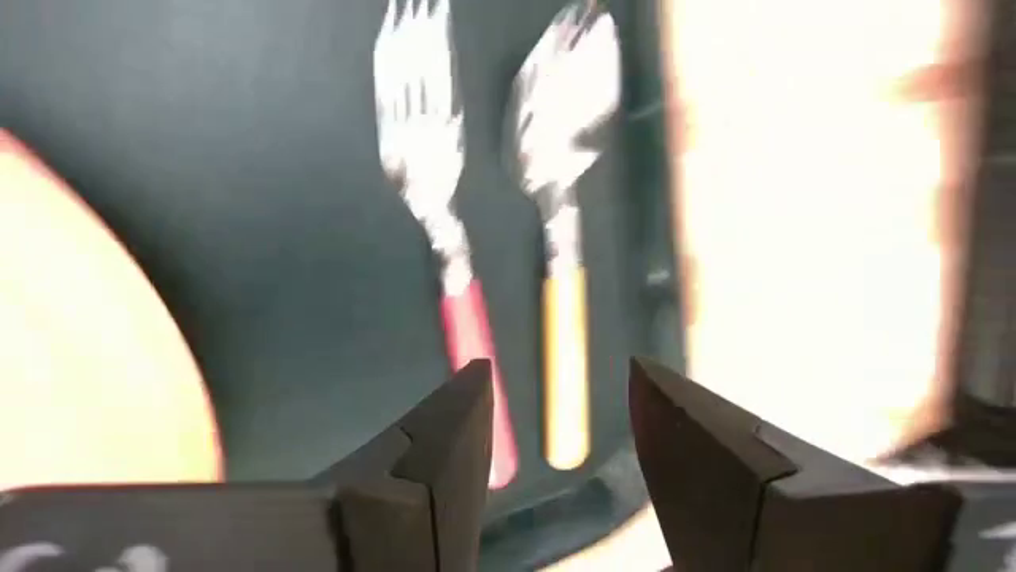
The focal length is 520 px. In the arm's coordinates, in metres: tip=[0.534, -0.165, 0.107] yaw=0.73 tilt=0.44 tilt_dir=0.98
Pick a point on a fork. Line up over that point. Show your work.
Fork: at (421, 140)
Where the gripper would land: (425, 280)
Offset right in the image ≈ 0.001 m
Offset up in the image ≈ 0.054 m
Image right, in the arm's axes = (cos(yaw), sin(yaw)) = (cos(0.73), sin(0.73)) = (0.745, 0.667)
Image up, in the arm's axes = (-sin(yaw), cos(yaw)) = (-0.667, 0.745)
Move = offset right × image right + offset up × image up = 0.001 × (0.745, 0.667) + 0.054 × (-0.667, 0.745) = (-0.035, 0.041) m
New position = tip + move = (0.534, -0.165) + (-0.035, 0.041) = (0.499, -0.124) m
Length of the move = √((-0.035)² + 0.041²) = 0.054 m
Lined up before moving (within 0.02 m)? 0.054 ≥ 0.02, so no
